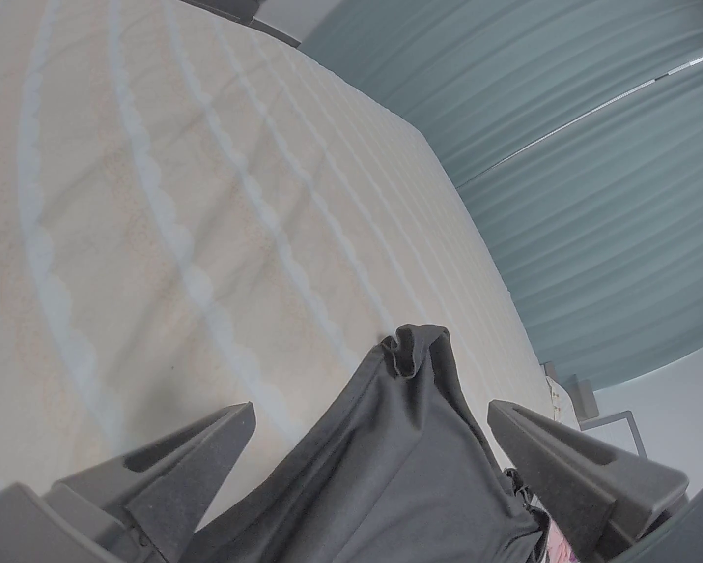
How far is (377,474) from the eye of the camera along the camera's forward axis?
0.142m

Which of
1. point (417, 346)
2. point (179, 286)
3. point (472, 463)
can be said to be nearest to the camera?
point (179, 286)

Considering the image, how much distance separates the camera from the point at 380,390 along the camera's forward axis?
19.4 centimetres

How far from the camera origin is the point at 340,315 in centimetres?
21.4

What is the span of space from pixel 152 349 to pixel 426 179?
0.762m

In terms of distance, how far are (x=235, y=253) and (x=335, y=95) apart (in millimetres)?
461

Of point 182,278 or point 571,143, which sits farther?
point 571,143

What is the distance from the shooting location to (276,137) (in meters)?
0.248

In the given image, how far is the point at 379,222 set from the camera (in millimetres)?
337

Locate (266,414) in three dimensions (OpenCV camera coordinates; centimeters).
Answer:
(-5.1, 7.7, 13.6)

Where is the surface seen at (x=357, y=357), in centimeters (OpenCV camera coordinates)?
(0.4, 6.3, 20.8)

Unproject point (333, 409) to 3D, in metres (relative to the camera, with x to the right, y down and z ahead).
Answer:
(-0.014, 0.089, 0.166)

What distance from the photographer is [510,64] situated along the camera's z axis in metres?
0.963

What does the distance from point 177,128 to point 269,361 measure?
0.624 feet

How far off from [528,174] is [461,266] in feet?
3.500

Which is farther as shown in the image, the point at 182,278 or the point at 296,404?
the point at 296,404

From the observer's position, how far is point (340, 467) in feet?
0.450

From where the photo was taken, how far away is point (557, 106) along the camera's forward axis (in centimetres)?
92.4

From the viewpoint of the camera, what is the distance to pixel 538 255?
1.241 m

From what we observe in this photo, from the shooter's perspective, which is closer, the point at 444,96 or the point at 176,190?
the point at 176,190

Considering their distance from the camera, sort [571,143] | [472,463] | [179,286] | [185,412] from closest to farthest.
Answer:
[185,412] < [179,286] < [472,463] < [571,143]

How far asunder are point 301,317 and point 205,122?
186 millimetres

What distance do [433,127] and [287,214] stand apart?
1492 mm
